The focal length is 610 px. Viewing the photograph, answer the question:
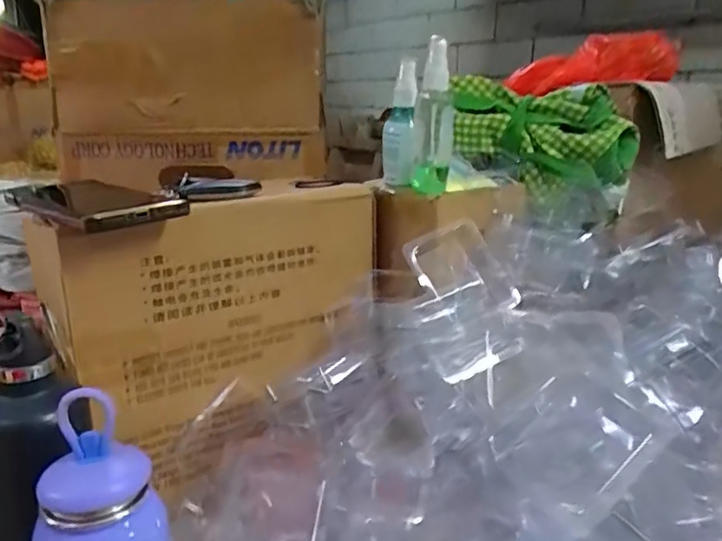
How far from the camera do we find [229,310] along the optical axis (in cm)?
52.4

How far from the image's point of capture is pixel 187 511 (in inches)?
19.93

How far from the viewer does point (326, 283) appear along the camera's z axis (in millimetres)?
573

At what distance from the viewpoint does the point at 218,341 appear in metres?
0.523

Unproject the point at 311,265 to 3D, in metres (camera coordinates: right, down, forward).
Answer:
(-0.045, -0.004, 0.564)

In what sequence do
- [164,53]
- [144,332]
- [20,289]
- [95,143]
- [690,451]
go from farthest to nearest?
[95,143] → [164,53] → [20,289] → [144,332] → [690,451]

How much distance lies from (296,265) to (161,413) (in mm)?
170

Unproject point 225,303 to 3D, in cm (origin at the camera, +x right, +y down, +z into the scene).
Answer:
(-11.6, 2.8, 52.0)

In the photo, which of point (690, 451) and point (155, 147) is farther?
point (155, 147)

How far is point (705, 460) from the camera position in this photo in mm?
401

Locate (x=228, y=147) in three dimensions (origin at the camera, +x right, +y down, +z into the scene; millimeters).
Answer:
(-162, -150, 748)

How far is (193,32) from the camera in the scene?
0.656 metres

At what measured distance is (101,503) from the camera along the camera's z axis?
339mm

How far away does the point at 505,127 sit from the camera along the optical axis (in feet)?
2.138

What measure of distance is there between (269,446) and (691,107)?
24.58 inches

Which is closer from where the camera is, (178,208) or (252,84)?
(178,208)

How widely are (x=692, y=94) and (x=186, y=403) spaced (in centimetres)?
66.9

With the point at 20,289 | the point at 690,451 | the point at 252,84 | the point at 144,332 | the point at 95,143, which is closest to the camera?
the point at 690,451

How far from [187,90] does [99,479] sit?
55.6 cm

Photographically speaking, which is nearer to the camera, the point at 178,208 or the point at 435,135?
the point at 178,208

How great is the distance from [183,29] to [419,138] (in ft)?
0.905

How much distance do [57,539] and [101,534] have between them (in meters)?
0.024

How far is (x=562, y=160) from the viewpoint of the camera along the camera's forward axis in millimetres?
614
